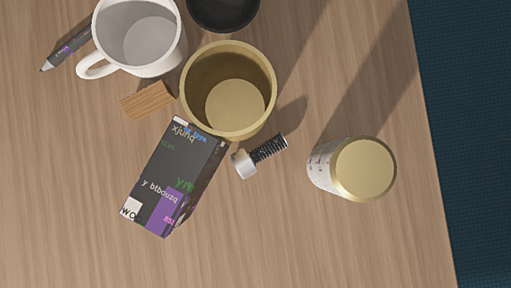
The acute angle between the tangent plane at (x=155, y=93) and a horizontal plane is 0°.
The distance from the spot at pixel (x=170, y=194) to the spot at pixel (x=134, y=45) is 20.7 cm.
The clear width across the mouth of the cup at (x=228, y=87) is 7.3 cm.
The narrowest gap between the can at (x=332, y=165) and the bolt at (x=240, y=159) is 2.6 cm.
